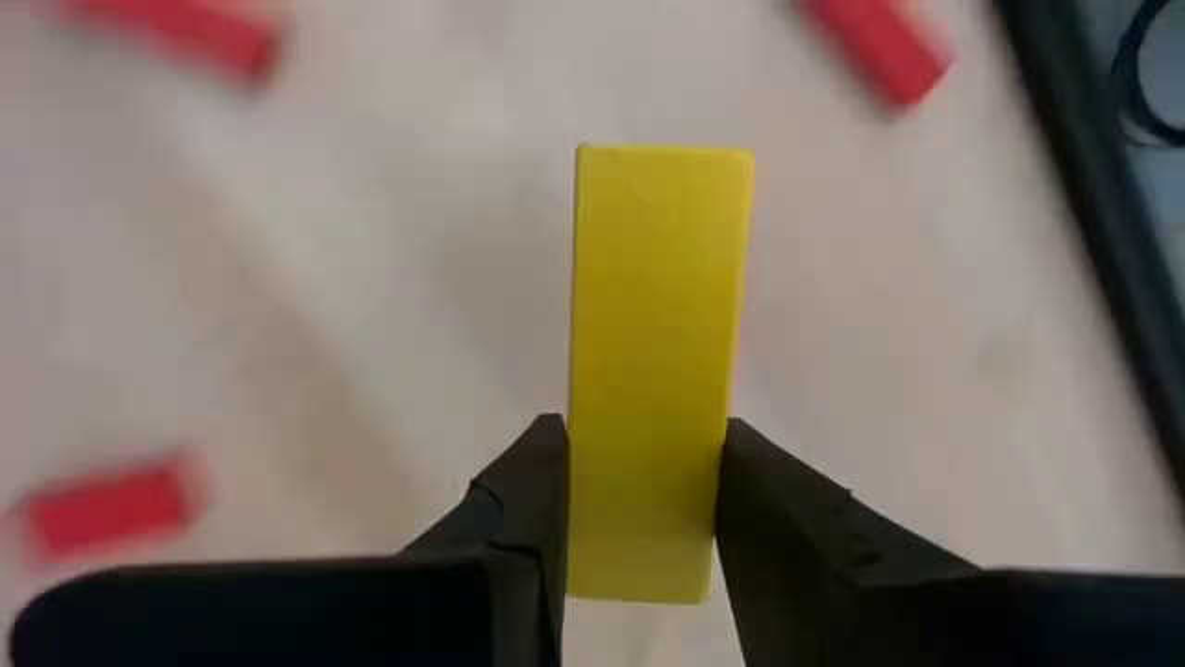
Prompt: Measure longest side of the yellow block at column 663, row 197. Answer in centimeters.
Response: 6.8 centimeters.

Prompt: What's the actual width across the yellow block at column 663, row 197? Answer in centimeters.
Response: Around 2.3 centimeters across.

Prompt: Can you tell how far the yellow block at column 663, row 197 is from the camera? Answer in centimeters.
Response: It's 8.3 centimeters away.

Prompt: How far is the red block at column 898, row 56 from me, looking through this camera? Answer in centimeters.
Response: 23.0 centimeters or so.

Prompt: So how far is the yellow block at column 663, row 197 from the red block at column 898, row 56? Answer in centimeters.
Response: The distance is about 20.3 centimeters.

